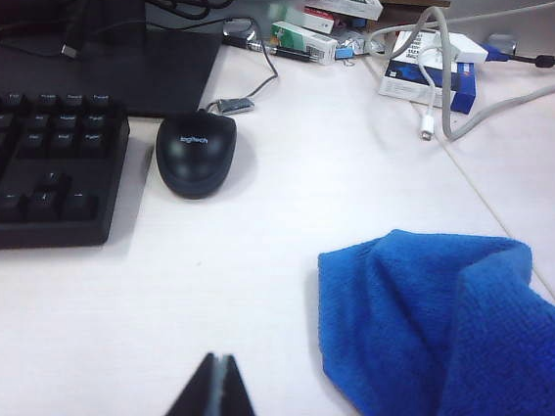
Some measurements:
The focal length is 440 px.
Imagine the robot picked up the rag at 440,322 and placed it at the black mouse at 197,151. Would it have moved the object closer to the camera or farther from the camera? farther
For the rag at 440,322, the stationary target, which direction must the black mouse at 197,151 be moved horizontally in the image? right
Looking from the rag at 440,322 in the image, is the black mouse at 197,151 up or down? up
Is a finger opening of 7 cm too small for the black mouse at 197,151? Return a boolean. False
